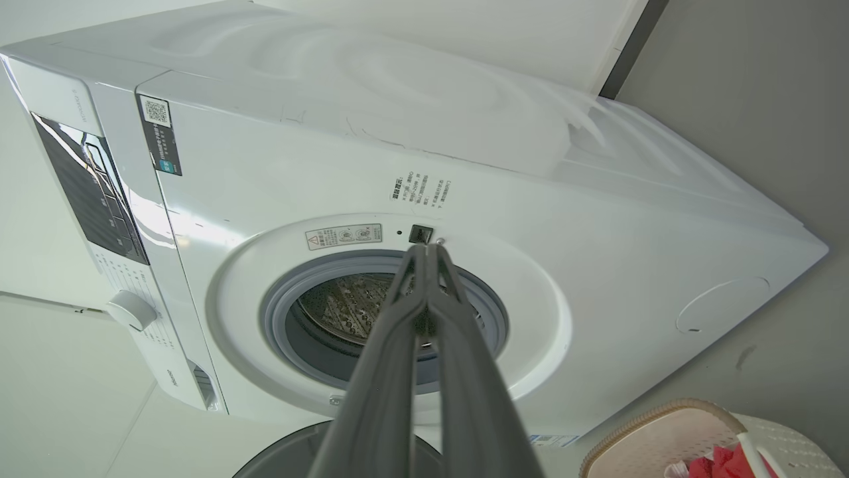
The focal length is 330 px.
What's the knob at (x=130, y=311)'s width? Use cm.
roughly 5.2 centimeters

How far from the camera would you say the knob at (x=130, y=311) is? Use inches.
roughly 15.2 inches

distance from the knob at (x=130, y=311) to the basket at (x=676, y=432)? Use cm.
roughly 70.6 centimeters

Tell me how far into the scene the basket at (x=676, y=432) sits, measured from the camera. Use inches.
roughly 15.8 inches

